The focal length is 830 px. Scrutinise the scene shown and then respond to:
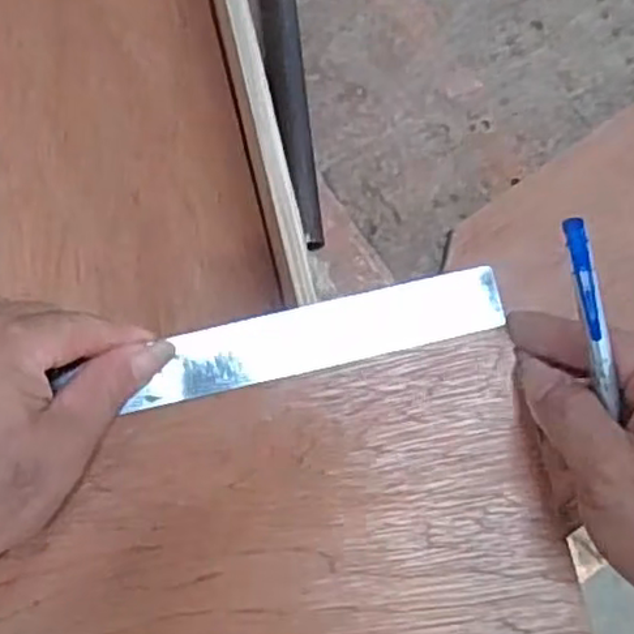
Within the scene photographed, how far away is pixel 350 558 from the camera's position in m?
0.350

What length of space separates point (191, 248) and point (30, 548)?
0.281 m

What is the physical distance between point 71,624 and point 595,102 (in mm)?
518

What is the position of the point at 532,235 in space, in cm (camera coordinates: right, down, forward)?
(15.4, -5.9, 60.7)

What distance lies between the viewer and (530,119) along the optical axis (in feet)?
2.082

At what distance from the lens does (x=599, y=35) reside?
0.650 metres

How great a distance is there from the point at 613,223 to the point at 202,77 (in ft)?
1.035

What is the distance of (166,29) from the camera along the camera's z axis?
2.013 ft

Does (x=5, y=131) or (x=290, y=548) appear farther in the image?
(x=5, y=131)

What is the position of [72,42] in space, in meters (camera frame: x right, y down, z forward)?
(-0.183, -0.205, 0.606)

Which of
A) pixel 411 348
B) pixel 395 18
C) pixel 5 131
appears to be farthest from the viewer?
pixel 395 18

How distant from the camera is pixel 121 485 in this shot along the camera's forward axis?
1.150 ft

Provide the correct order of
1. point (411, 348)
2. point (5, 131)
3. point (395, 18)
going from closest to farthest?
1. point (411, 348)
2. point (5, 131)
3. point (395, 18)

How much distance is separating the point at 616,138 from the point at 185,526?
44.8 centimetres

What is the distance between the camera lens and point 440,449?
1.184 feet

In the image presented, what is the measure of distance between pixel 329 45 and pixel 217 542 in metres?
0.425

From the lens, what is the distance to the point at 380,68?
641 millimetres

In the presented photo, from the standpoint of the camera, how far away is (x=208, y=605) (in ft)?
1.121

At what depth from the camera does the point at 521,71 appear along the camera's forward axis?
2.110 feet

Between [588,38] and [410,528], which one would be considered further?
[588,38]

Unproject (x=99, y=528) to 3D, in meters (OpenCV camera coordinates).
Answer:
(-0.092, 0.089, 0.347)

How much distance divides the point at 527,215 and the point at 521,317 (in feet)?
0.859

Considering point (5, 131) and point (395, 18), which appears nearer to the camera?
point (5, 131)
